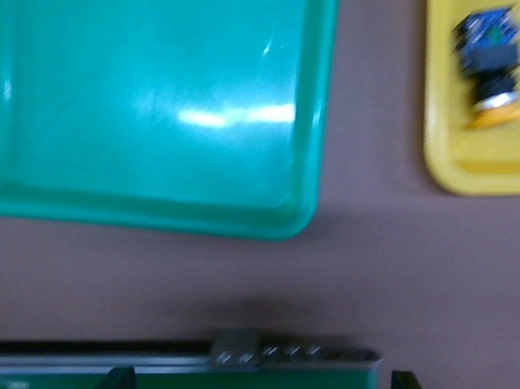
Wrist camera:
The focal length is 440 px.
[request] Is the green tray at (144, 90) less or more of a hazard to an arm working on the right side of the view than to one on the left?
[reply] less
[request] Is more or less of the green tray at (144, 90) found on the photo's right half than on its left half?
[reply] less
